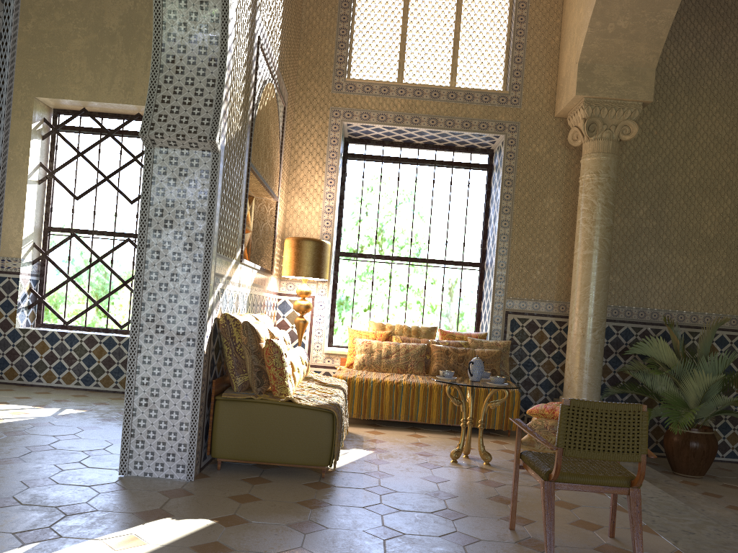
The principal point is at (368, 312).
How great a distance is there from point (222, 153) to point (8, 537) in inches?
147

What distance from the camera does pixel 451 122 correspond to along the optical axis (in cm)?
1101

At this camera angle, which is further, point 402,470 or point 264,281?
point 264,281

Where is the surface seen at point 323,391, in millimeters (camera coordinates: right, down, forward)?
(-535, 926, 7455)

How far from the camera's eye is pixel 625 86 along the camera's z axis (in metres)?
9.91

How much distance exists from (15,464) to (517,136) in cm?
892

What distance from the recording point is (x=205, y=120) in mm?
5883

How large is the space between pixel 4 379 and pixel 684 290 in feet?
38.7

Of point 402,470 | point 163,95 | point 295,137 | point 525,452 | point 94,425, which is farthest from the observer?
point 295,137

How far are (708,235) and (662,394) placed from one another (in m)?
3.23

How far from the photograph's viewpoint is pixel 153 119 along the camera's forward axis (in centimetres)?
587

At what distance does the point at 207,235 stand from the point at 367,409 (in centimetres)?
454

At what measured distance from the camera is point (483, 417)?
7709mm

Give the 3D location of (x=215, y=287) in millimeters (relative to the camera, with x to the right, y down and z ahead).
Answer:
(-1527, -244, 6362)

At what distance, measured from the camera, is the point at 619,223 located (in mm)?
11021

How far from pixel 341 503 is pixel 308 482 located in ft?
2.37

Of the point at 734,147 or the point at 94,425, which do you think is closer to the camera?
the point at 94,425

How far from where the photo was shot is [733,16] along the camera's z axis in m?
11.0

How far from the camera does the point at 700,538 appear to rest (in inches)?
216

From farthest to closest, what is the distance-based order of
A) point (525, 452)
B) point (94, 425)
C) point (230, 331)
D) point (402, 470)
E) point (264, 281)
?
point (264, 281)
point (94, 425)
point (402, 470)
point (230, 331)
point (525, 452)

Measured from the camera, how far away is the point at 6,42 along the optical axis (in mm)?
2513

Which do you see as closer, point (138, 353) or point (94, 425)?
point (138, 353)

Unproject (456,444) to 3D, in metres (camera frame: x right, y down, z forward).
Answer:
(1.21, 1.83, 8.79)
